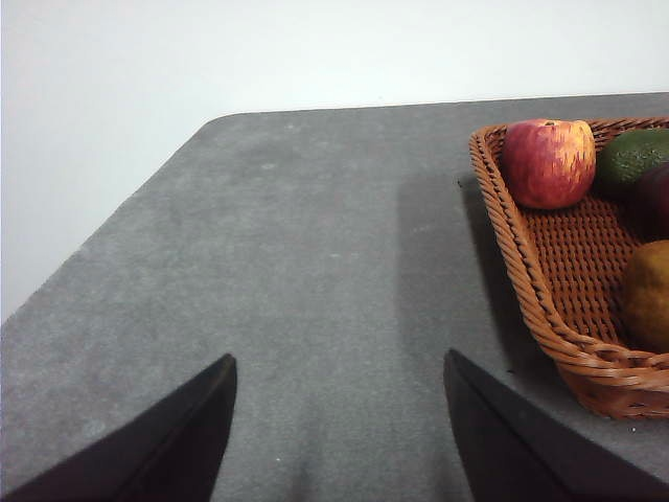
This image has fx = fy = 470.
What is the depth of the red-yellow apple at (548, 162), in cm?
35.9
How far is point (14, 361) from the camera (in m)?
0.303
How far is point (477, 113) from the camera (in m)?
0.651
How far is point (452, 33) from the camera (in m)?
0.651
